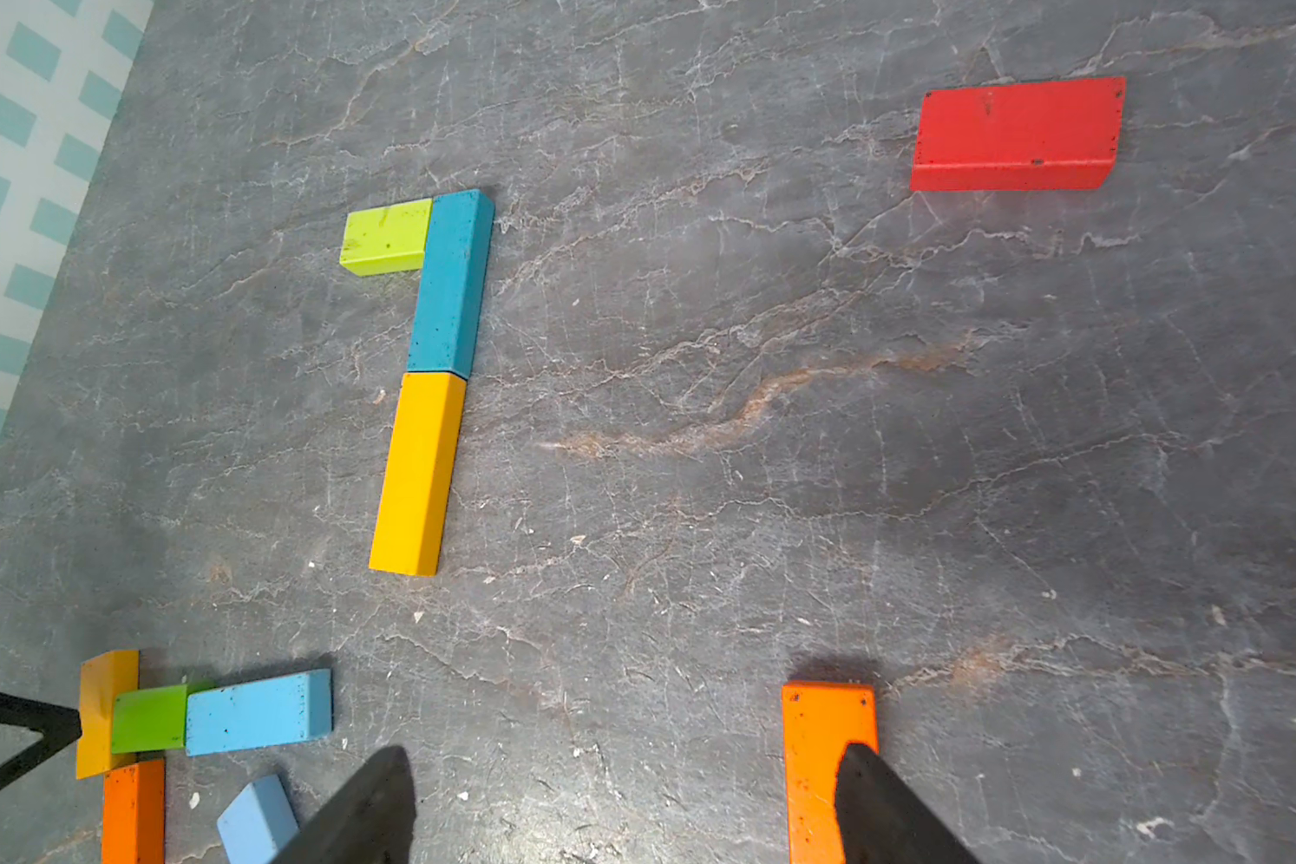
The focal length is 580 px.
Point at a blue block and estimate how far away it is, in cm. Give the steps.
Pixel: (462, 214)
Opposite edges: (439, 371), (465, 192)
Apparent size = √((465 - 439)² + (371 - 192)²) = 181 px
Actual size ≈ 8.9 cm
Distance from the camera = focal length · actual size / apparent size = 580 · 8.9 / 181 = 28.5 cm
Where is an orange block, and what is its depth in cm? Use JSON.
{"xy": [133, 808], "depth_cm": 30.7}
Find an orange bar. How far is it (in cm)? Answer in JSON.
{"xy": [827, 710], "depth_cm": 19.1}
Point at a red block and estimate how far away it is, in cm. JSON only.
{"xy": [1024, 135], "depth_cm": 20.1}
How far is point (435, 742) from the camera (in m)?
0.260
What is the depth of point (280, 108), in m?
0.401
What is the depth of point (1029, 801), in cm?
17.8
